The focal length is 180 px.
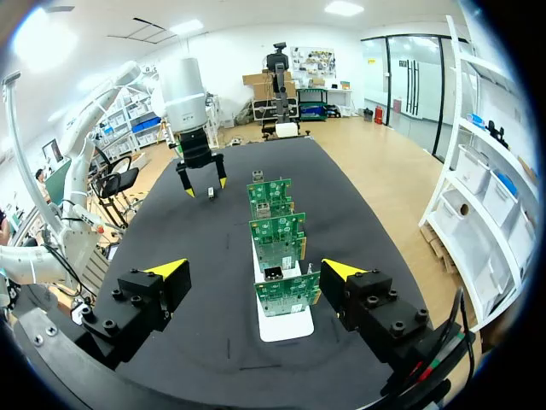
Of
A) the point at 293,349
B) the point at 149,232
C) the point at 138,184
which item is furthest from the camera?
the point at 138,184

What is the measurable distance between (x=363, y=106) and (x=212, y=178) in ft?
15.94

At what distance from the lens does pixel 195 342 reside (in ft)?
0.67

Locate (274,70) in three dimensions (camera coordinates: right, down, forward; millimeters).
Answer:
(156, -1760, 1992)

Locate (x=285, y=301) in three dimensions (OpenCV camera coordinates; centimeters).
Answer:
(2.5, 11.0, 17.4)

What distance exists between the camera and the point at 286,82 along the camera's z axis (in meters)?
2.96

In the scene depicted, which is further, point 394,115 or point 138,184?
point 394,115

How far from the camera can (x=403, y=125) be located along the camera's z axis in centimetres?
285.9

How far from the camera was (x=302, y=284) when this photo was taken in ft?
0.50

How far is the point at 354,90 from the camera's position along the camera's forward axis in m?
3.52

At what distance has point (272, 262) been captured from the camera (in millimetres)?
257

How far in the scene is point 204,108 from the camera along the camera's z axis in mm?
378

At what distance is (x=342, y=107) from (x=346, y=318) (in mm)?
4689

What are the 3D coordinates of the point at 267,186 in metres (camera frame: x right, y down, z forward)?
(0.007, -0.019, 0.261)

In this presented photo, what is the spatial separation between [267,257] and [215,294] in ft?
0.41

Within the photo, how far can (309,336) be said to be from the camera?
0.663 ft

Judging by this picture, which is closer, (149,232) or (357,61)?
(149,232)

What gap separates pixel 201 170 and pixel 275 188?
0.47 metres

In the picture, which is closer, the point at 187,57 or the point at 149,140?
the point at 187,57

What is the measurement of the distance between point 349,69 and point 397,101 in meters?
1.39

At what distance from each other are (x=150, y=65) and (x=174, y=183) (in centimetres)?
429.3

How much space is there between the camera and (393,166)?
1878 mm

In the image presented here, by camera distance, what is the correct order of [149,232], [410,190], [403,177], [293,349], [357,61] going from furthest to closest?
[357,61] > [403,177] > [410,190] > [149,232] > [293,349]
